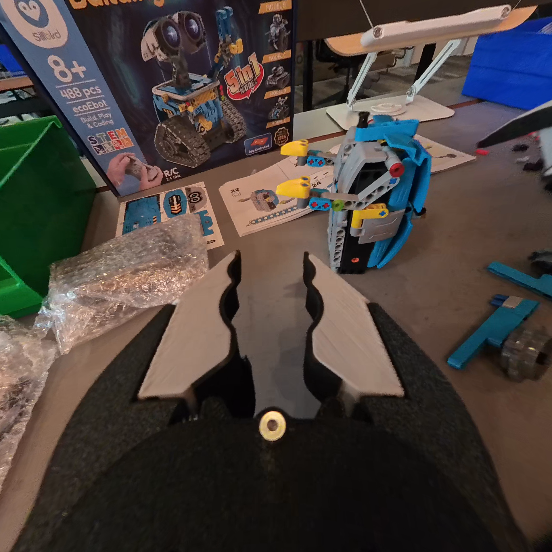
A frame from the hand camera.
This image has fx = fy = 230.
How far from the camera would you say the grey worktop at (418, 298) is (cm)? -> Approx. 20.5cm
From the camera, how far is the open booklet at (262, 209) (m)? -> Approx. 0.308m
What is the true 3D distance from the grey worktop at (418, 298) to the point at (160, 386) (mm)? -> Approx. 212mm
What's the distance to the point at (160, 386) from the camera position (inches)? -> Approx. 2.5in
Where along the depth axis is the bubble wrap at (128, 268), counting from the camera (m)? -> Approx. 0.195m
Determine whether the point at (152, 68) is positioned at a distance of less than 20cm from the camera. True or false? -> False
